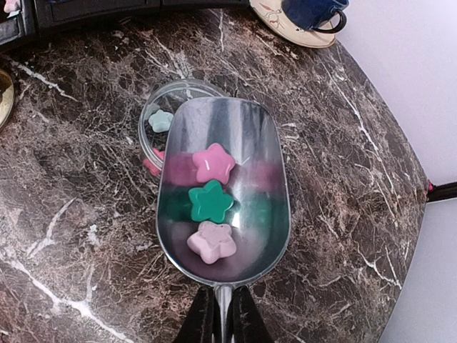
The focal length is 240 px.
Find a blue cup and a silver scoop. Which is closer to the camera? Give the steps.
Blue cup: at (308, 14), depth ~ 31.7 cm
Silver scoop: at (238, 124), depth ~ 13.2 cm
Depths: 13.2 < 31.7
Closer to the camera: silver scoop
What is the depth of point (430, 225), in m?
0.416
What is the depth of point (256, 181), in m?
0.119
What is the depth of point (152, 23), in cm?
25.9
